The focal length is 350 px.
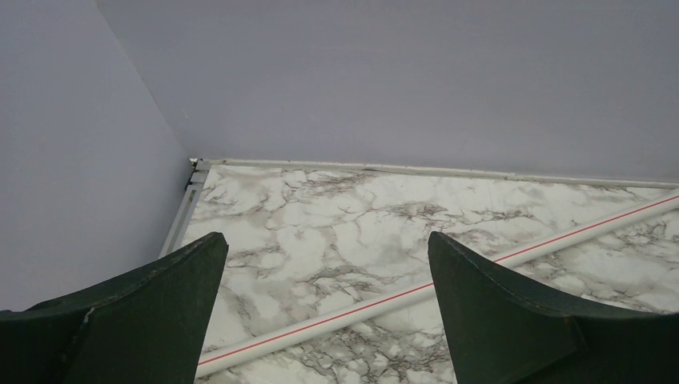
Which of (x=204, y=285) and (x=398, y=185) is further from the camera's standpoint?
(x=398, y=185)

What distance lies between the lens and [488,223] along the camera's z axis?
0.57 metres

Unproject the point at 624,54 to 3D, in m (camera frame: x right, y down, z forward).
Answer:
(0.356, -0.179, 0.432)

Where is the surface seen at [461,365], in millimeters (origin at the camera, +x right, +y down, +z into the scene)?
(38, 55, 111)

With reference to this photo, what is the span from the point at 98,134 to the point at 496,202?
617mm

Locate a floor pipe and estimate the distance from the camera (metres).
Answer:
[417,293], 0.501 metres

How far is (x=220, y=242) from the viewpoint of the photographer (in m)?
0.14

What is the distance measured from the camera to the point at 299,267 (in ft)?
1.76

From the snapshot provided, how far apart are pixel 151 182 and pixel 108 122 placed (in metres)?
0.13

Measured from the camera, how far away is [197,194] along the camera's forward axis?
0.64m

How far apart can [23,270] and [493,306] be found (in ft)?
1.58

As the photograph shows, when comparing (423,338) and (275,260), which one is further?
(275,260)

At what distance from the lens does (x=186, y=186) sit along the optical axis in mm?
674

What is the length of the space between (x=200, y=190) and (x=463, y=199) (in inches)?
18.82

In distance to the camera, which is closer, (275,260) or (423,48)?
(423,48)

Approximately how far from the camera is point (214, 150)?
667mm

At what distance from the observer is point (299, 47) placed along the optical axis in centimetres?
47.3

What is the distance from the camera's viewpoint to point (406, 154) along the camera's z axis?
626 mm
